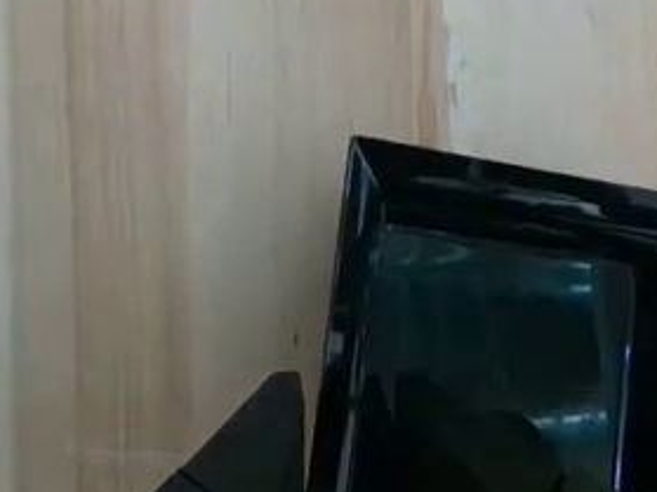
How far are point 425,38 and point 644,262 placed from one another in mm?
50

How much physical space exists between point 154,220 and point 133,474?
38mm

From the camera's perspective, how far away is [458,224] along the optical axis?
0.115 m

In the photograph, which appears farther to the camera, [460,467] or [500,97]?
[500,97]

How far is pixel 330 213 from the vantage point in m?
0.122

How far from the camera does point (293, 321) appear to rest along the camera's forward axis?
11.8 cm

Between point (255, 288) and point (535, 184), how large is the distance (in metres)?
0.044

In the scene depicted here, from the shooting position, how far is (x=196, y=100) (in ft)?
0.397

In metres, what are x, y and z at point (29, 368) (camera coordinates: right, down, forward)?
(-0.044, 0.018, 0.109)

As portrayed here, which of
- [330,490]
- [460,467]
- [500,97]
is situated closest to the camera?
[460,467]

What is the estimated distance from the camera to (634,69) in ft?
0.451

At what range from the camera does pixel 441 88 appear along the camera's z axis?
0.425 feet

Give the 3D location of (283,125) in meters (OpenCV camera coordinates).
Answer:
(-0.007, -0.019, 0.123)

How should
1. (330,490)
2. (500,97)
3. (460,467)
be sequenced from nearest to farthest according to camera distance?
(460,467), (330,490), (500,97)

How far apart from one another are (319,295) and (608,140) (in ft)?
0.188

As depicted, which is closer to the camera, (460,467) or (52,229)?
(460,467)

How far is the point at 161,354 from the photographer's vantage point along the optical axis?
0.113 metres

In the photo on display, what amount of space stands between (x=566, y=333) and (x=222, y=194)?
0.056 metres

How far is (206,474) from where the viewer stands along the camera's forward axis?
0.072 metres

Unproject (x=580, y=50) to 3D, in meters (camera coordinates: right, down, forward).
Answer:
(0.043, -0.034, 0.136)

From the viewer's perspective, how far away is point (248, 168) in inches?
4.76
